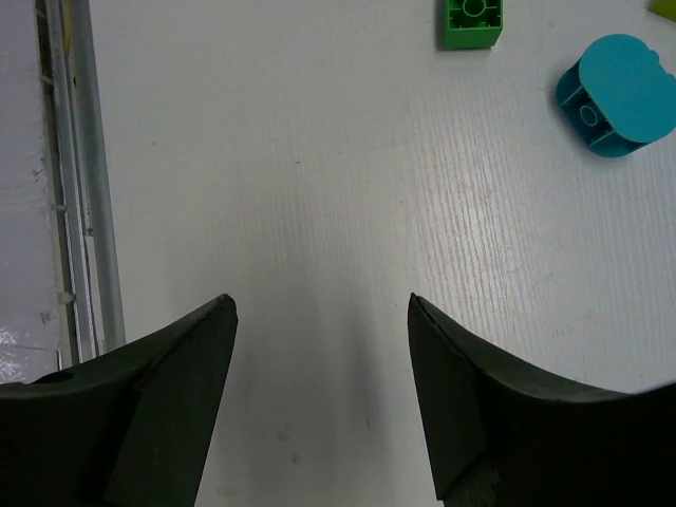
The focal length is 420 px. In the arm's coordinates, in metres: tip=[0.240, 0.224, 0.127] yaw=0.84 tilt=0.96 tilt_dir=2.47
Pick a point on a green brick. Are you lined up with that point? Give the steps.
Green brick: at (472, 21)
Spot straight below the gripper: (343, 298)
Offset right in the image ~ 0.077 m
Offset up in the image ~ 0.166 m
Image right, in the arm's axes = (cos(yaw), sin(yaw)) = (cos(0.84), sin(0.84)) = (0.667, 0.745)
Image up, in the arm's axes = (-sin(yaw), cos(yaw)) = (-0.745, 0.667)
Move = offset right * image right + offset up * image up = 0.077 * (0.667, 0.745) + 0.166 * (-0.745, 0.667) = (-0.072, 0.168) m
New position = tip + move = (0.240, 0.224) + (-0.072, 0.168) = (0.168, 0.392) m
Distance to move = sqrt((-0.072)**2 + 0.168**2) = 0.183 m
Lined up (within 0.02 m)? 0.183 >= 0.02, so no
